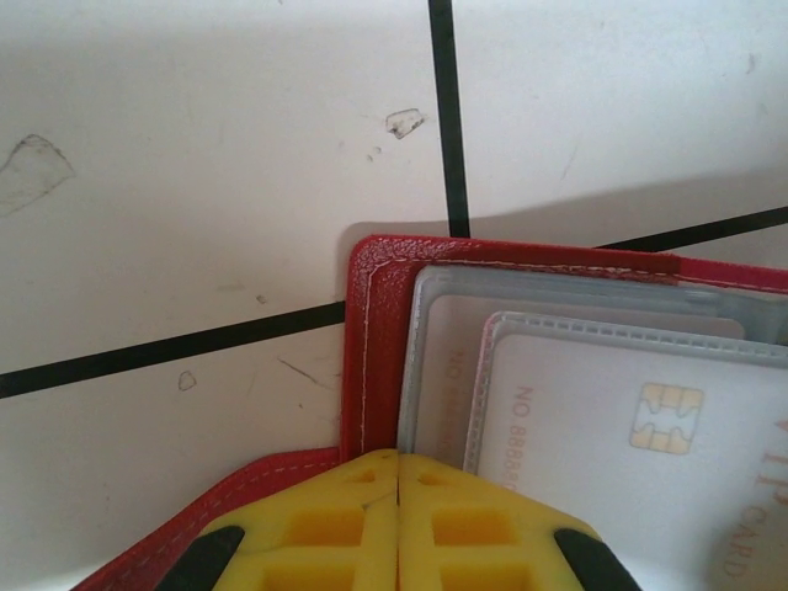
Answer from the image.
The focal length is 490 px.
Q: does the gripper's pointing line pass within 20 millimetres of the pale whitish VIP card at (456, 317)
A: nope
Q: to reach the pale whitish credit card at (660, 446) the gripper should move how much each direction in its frame
A: 42 millimetres right, 16 millimetres up and 9 millimetres back to reach the pale whitish credit card at (660, 446).
